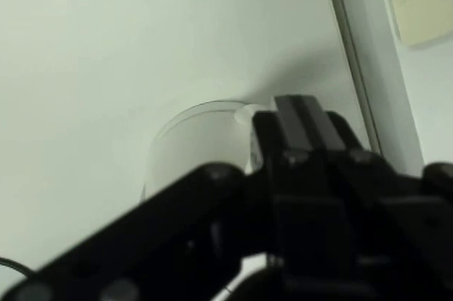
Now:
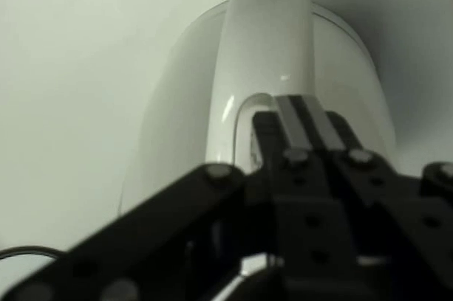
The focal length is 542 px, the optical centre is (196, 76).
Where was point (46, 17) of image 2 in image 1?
[73, 79]
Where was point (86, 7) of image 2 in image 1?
[106, 79]
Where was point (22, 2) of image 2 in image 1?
[57, 64]
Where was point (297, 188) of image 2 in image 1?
on the gripper
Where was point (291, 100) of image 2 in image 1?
on the gripper
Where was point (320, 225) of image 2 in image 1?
on the gripper
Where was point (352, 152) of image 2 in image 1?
on the gripper
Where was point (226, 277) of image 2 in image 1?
on the gripper
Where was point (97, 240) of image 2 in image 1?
on the gripper
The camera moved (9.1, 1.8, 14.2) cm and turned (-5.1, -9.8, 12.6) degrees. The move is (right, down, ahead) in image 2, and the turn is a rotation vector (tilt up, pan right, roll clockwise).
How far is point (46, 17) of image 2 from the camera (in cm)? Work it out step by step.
In image 1: (73, 79)
Lens distortion: small
Without the rotation = (73, 79) rotated by (5.1, 9.8, -12.6) degrees = (165, 48)
Disparity in x = 165 − 46 = 119 px
Pixels from centre = 165 − 196 = -31 px
Depth = (focal length × move right − pixels from centre × move ahead) / disparity = (542 × 9.1 − (-31) × 14.2) / 119 = (4932.2 − (-440.2)) / 119 = 5372.4 / 119 = 45.1 cm
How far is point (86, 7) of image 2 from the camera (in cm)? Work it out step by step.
In image 1: (106, 79)
Lens distortion: small
Without the rotation = (106, 79) rotated by (5.1, 9.8, -12.6) degrees = (196, 40)
Disparity in x = 196 − 86 = 110 px
Pixels from centre = 196 − 196 = 0 px
Depth = (focal length × move right − pixels from centre × move ahead) / disparity = (542 × 9.1 − 0 × 14.2) / 110 = (4932.2 − 0) / 110 = 4932.2 / 110 = 44.8 cm
